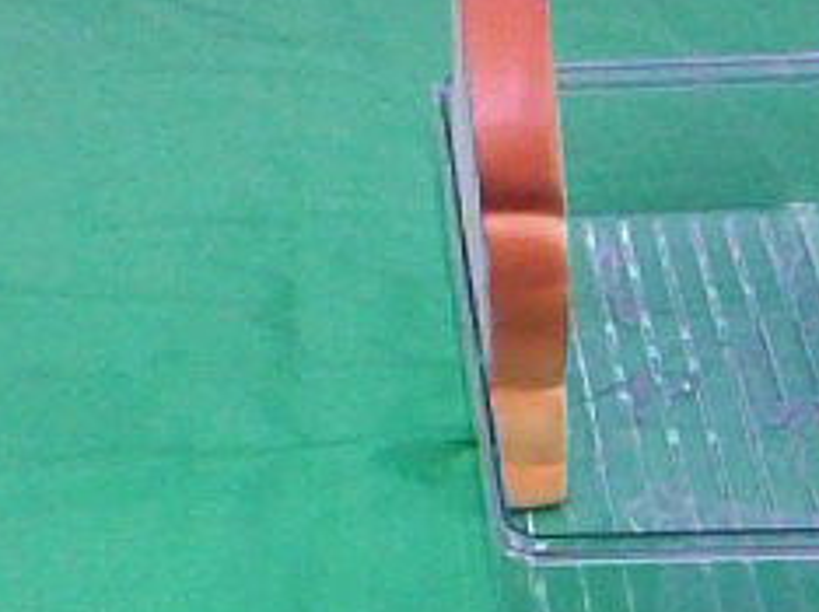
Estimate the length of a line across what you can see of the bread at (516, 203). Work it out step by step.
Physical span: about 2.2 cm
Edges: (465, 207), (563, 200)
Span in pixels = sqrt((563 - 465)^2 + (207 - 200)^2) = 98 px
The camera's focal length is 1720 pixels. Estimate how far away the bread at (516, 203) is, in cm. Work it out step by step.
Distance from the camera = focal length * physical span / span in pixels = 1720 * 2.2 / 98 = 38.6 cm
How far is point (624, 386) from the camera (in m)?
0.504
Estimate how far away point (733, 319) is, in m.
0.521
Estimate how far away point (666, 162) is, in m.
0.547
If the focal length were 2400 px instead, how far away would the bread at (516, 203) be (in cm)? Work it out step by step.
Distance from the camera = focal length * physical span / span in pixels = 2400 * 2.2 / 98 = 53.9 cm
